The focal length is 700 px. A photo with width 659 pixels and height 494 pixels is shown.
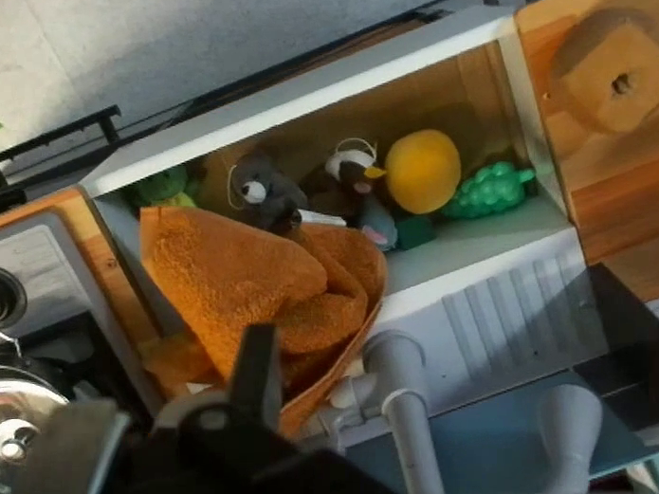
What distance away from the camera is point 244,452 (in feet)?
0.34

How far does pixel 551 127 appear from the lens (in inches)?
18.19

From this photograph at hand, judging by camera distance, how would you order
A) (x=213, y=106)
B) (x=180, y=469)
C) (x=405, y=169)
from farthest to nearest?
(x=213, y=106)
(x=405, y=169)
(x=180, y=469)

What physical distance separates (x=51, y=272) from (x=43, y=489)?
40.5 centimetres

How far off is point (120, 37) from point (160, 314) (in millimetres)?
554

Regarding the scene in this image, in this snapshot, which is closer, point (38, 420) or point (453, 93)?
point (38, 420)

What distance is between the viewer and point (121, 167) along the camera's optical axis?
488 millimetres

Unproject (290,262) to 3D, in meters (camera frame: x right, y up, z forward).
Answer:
(-0.024, -0.010, 0.445)

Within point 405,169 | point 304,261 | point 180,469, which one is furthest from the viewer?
point 405,169

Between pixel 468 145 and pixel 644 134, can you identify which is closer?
pixel 644 134

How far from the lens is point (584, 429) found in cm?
38.9

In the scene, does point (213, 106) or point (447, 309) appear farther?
point (213, 106)

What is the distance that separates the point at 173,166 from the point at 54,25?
1.714 feet

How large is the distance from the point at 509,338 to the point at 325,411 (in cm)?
15.2

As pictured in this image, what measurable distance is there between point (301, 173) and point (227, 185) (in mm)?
57

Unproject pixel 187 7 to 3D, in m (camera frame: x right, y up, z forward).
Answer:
(-0.181, 0.306, 0.914)

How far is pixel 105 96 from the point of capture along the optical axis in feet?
3.11

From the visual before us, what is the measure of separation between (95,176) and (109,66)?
0.50 metres

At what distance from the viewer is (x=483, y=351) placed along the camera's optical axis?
51.5 cm

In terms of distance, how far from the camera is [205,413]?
11.5 centimetres

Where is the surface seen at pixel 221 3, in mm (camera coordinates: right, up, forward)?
(-137, 311, 912)

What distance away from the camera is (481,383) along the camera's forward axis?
0.52m

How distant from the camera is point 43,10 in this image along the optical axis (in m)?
0.92
